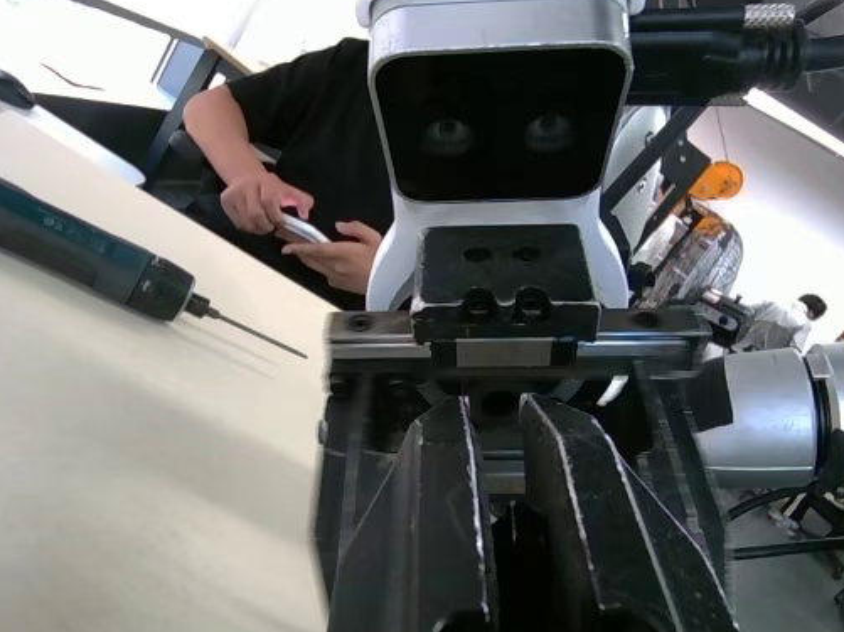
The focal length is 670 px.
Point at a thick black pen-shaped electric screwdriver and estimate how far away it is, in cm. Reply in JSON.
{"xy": [48, 226], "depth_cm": 40.1}
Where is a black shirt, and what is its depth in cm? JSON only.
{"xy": [307, 128], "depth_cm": 109.8}
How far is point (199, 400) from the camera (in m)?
0.406
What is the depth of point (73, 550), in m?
0.264
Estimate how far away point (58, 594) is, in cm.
24.6
